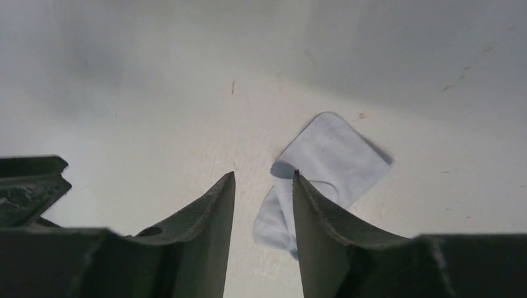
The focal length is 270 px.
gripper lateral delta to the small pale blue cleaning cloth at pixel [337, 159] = 6.0 centimeters to the right
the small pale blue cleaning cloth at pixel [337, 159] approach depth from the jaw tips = 4.8 centimeters
